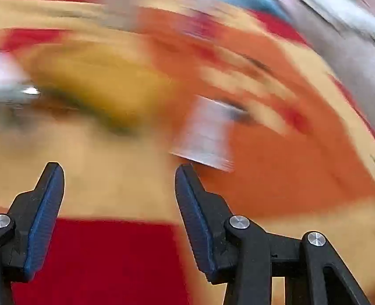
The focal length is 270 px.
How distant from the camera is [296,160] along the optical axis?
0.265m

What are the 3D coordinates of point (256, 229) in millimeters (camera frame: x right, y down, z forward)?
(23, 25, 84)

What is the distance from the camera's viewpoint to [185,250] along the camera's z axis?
17.7 cm

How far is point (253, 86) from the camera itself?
12.84 inches

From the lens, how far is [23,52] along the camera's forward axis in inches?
9.56

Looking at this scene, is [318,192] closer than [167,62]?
Yes

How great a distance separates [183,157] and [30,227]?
159mm

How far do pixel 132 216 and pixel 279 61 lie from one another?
34.1 cm

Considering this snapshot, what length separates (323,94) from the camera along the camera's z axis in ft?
1.216

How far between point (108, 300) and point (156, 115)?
16.3cm

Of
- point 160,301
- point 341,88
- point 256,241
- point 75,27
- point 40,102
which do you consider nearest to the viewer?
point 256,241

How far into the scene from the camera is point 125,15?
30.9 cm

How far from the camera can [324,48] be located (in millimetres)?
1124

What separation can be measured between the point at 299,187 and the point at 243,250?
7.57 inches

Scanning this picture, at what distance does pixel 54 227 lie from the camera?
0.156 metres

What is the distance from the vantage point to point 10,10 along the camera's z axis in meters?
0.286

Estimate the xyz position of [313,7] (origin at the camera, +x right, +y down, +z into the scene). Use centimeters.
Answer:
(79.8, -78.4, 132.4)

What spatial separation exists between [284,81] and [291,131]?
0.095m

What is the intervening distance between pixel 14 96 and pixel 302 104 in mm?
320

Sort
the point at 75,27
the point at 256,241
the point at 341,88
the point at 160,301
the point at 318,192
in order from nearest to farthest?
the point at 256,241 → the point at 160,301 → the point at 318,192 → the point at 75,27 → the point at 341,88

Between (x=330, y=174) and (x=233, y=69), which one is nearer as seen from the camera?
(x=330, y=174)

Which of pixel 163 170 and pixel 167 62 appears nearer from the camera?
pixel 163 170

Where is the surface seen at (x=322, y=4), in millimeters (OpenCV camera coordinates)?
(839, -774, 1271)
